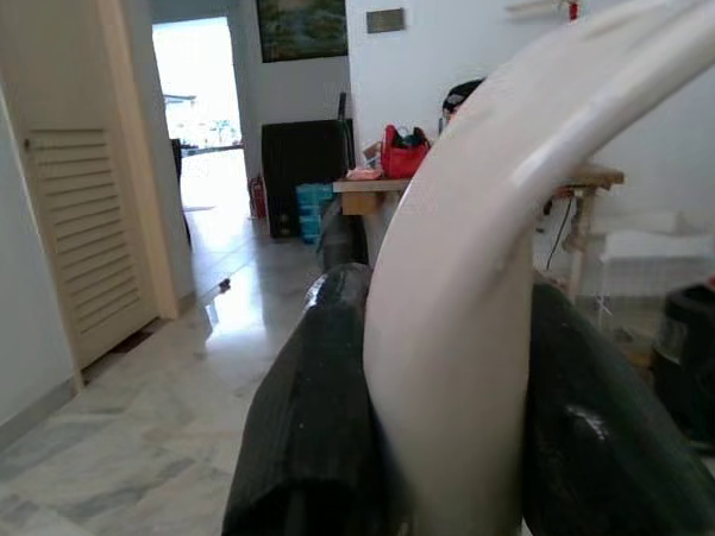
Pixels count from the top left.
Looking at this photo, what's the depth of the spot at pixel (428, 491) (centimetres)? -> 6.1 centimetres
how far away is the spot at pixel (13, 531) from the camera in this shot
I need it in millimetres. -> 1041 millimetres
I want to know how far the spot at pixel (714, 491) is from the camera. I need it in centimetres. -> 6.1 centimetres
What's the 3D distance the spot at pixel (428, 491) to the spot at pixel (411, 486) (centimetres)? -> 0.2 centimetres
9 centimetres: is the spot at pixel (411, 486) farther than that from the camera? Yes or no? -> no
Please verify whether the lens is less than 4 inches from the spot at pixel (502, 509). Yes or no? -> yes
